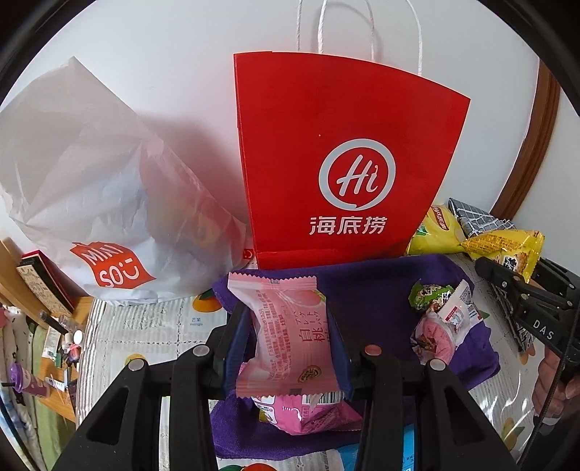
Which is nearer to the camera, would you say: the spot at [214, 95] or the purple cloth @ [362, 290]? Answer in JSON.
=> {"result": "spot at [214, 95]"}
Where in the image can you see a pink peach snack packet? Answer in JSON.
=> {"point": [290, 333]}
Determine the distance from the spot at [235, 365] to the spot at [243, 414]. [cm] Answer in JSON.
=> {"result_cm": 13.7}
